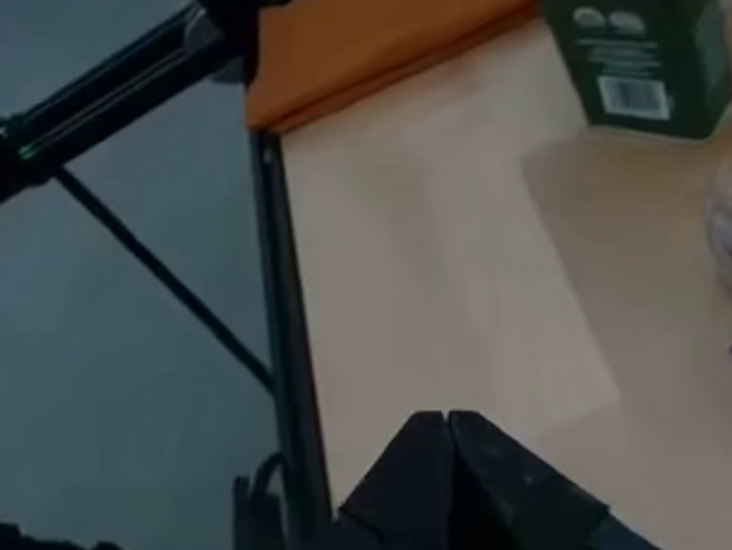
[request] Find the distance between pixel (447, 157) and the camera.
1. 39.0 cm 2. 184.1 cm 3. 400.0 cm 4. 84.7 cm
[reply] 1.
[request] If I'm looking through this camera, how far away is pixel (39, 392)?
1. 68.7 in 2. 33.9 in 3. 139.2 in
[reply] 1.
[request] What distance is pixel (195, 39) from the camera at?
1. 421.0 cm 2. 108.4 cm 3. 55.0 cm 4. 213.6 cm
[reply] 3.
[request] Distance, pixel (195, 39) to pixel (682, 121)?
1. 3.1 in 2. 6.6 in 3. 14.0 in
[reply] 3.
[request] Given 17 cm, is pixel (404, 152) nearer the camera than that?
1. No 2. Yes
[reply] 1.
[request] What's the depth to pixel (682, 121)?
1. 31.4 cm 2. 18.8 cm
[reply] 1.
